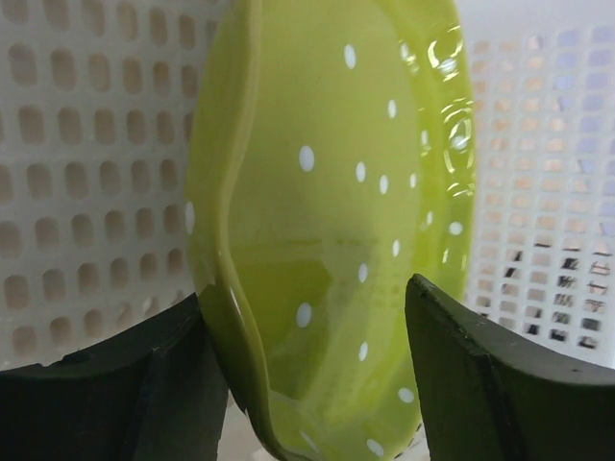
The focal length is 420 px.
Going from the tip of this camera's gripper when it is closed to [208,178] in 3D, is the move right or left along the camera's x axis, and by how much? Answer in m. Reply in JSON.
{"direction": "left", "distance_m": 0.026}

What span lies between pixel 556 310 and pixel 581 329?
15 mm

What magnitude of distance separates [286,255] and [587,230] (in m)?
0.17

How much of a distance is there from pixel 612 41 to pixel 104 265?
0.804 ft

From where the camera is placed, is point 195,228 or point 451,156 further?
point 451,156

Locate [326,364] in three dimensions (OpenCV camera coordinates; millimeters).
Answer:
(8, 53, 164)

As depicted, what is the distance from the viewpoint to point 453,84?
197mm

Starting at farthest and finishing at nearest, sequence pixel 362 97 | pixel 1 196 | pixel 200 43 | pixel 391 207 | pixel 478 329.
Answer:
pixel 391 207 > pixel 362 97 > pixel 200 43 > pixel 1 196 > pixel 478 329

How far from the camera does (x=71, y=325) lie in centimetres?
13.5

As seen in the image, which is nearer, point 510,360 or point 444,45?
point 510,360

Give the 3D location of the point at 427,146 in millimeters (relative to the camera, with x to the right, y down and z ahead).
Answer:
(60, -42, 206)

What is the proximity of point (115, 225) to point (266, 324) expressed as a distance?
2.35 inches

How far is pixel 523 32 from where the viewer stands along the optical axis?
0.23 m

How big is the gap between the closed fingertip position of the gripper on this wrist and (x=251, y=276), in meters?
0.03

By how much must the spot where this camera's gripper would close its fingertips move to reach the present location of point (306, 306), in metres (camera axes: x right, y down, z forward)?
(-0.005, 0.009, 0.004)

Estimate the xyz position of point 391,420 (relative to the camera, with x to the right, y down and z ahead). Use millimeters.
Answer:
(34, 76, 164)

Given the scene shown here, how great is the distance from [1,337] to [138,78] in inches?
3.50

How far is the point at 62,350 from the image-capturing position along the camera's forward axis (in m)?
0.14

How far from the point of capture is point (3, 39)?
0.11m

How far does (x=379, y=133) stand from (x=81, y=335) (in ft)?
0.45

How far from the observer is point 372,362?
0.595 feet

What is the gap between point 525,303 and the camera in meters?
0.24

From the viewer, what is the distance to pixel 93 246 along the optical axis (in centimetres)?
13.5

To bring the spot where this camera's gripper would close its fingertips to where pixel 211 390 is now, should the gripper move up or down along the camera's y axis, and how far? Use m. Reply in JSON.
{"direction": "down", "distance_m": 0.023}

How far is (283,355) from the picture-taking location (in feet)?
0.48

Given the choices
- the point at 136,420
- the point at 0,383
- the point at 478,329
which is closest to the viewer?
the point at 0,383

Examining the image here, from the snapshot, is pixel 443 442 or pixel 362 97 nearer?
pixel 443 442
